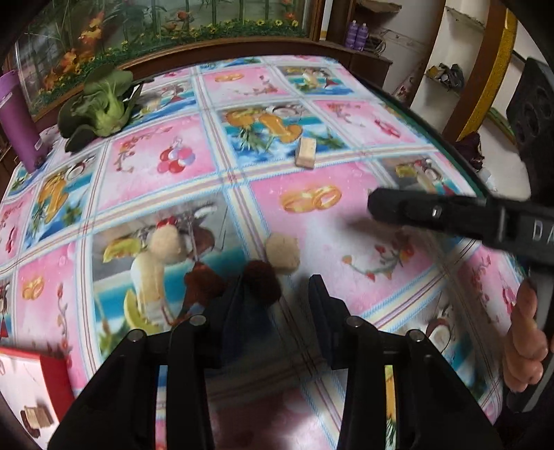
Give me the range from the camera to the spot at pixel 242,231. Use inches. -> 5.7
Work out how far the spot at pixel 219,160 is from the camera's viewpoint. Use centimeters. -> 18.3
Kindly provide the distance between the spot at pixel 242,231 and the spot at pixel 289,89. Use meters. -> 0.274
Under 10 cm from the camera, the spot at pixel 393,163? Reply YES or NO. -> NO
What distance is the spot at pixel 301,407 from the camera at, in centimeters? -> 8.7
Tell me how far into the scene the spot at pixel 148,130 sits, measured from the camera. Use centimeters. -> 21.1
